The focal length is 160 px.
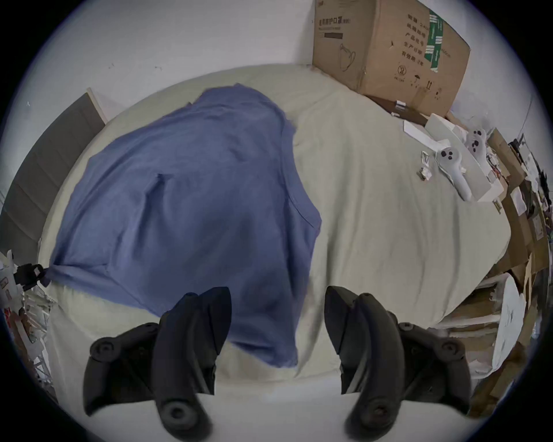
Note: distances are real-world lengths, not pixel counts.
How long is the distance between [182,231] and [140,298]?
9.2 cm

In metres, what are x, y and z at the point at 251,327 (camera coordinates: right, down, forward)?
(-0.020, 0.087, 0.115)

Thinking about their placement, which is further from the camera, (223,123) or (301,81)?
(301,81)

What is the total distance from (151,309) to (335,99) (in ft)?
1.733

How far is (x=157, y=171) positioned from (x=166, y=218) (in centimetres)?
10.5

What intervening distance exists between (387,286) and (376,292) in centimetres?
1.4

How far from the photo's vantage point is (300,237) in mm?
153

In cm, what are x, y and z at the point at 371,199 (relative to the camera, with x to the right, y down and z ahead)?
(11.3, -2.6, 17.4)

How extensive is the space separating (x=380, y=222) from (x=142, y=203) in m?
0.309

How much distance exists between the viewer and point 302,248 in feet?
0.485

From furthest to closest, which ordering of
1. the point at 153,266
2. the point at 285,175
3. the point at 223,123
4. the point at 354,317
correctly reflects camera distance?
the point at 223,123 > the point at 285,175 > the point at 153,266 > the point at 354,317

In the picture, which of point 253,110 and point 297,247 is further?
point 253,110

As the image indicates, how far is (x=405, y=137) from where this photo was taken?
0.255m

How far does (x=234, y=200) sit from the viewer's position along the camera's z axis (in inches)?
6.98

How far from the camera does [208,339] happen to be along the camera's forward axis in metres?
0.070

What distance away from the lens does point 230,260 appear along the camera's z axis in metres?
0.145

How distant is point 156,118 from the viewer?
0.337m

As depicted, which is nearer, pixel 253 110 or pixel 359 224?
pixel 359 224

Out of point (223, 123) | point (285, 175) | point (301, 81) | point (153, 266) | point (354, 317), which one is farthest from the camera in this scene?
point (301, 81)

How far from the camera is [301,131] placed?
0.240 metres

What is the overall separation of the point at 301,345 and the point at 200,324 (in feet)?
0.285

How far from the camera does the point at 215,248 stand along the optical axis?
0.494ft

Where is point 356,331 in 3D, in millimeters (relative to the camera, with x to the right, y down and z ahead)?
(40, 55, 63)
